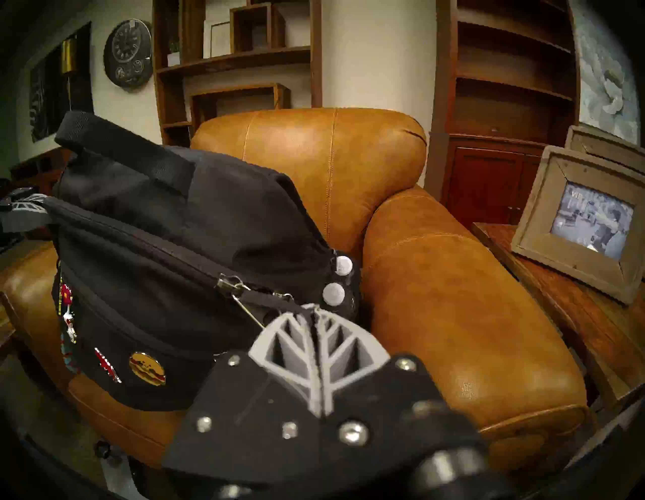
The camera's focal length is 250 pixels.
Q1. I'd like the distance from the camera to the spot at pixel 301,163.
A1. About 72.5 cm.

Q2. For the log: distance between the spot at pixel 445,26 and the spot at pixel 431,115?
A2. About 54.8 cm.

Q3. Tell me how far into the scene the spot at pixel 120,352 sits, measured from the camera.
A3. About 16.2 cm.

